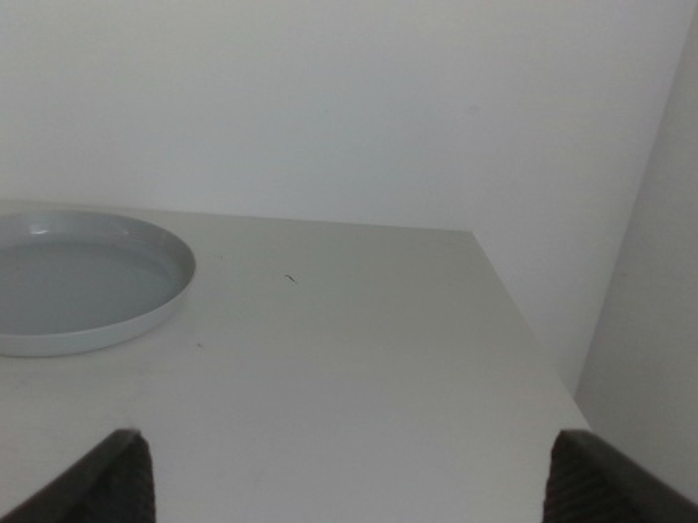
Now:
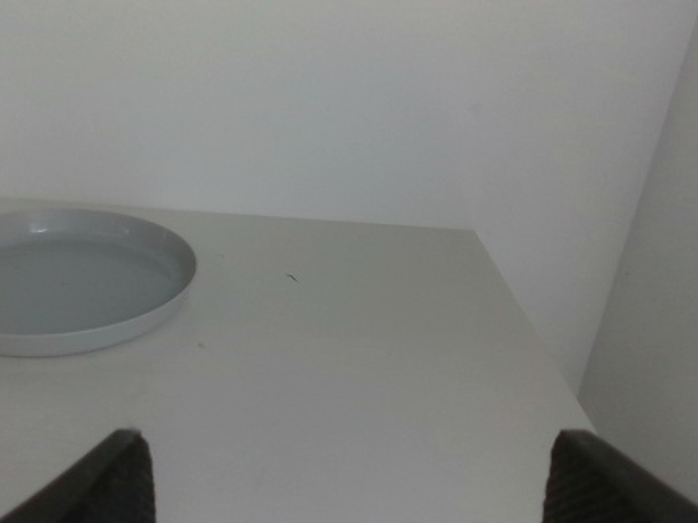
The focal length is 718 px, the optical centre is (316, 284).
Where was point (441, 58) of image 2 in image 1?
[439, 60]
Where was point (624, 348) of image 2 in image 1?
[621, 350]
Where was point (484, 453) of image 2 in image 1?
[481, 453]
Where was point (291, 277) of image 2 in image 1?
[290, 278]
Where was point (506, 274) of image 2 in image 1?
[504, 275]
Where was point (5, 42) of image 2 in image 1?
[6, 44]
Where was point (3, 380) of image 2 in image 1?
[4, 380]
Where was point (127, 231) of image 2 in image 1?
[127, 232]
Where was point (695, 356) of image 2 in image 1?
[692, 357]
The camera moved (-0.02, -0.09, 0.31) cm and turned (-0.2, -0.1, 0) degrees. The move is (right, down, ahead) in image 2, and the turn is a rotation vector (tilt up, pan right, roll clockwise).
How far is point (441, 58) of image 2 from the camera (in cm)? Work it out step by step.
Same point in image 1: (439, 60)
Lens distortion: small
Without the rotation = (439, 60) rotated by (0.2, 0.1, 0) degrees = (440, 57)
Disparity in x = 440 - 441 = -1 px, too small to triangulate
Depth ≈ 59.7 cm
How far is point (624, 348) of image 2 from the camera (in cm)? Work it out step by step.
Same point in image 1: (621, 350)
Lens distortion: small
Without the rotation = (621, 350) rotated by (0.2, 0.1, 0) degrees = (622, 348)
Disparity in x = 622 - 624 = -2 px, too small to triangulate
Depth ≈ 68.9 cm
